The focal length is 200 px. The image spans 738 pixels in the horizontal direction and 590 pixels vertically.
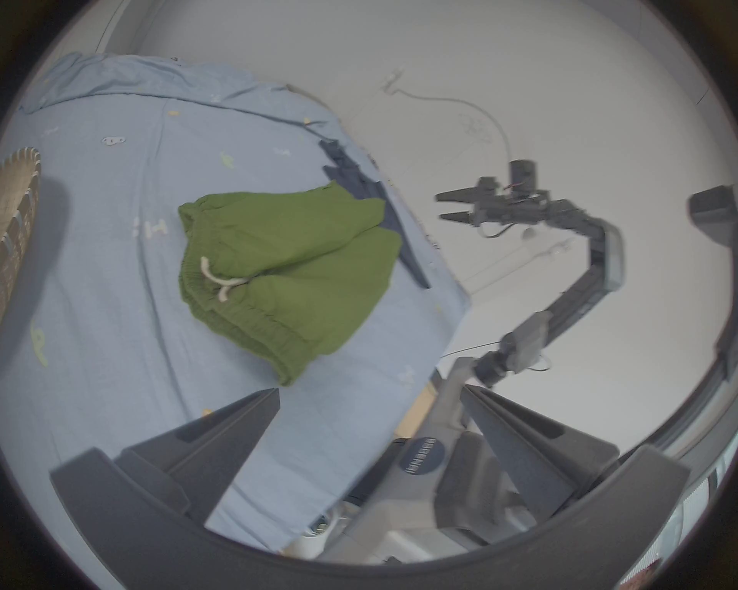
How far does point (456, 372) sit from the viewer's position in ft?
1.560

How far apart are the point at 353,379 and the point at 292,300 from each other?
0.146 m

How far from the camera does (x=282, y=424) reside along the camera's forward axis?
0.178 meters

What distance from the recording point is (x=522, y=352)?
37.3 cm

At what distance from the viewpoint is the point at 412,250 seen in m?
0.685

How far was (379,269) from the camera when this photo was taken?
0.438m

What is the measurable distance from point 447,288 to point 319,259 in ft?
1.987

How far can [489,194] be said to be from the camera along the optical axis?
329mm

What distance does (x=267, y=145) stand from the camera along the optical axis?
1.353 feet

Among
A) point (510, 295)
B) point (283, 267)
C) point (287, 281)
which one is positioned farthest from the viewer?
point (510, 295)

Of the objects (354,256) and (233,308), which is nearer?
(233,308)

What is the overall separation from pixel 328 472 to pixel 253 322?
0.188 meters

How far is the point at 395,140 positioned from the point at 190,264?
122.2 cm

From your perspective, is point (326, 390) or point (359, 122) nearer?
point (326, 390)

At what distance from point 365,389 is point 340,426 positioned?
2.70 inches

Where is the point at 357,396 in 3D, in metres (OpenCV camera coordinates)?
(-0.017, 0.143, 0.261)

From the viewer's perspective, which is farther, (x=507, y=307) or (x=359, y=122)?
(x=359, y=122)

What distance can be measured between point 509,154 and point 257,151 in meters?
0.987

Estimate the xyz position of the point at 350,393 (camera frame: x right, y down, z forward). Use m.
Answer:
(-0.026, 0.136, 0.256)

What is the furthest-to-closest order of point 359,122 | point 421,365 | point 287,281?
point 359,122 > point 421,365 > point 287,281

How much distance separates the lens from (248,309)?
6.75 inches

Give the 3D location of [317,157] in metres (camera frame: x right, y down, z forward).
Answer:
(-0.176, -0.466, 0.578)

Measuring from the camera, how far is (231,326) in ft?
0.528
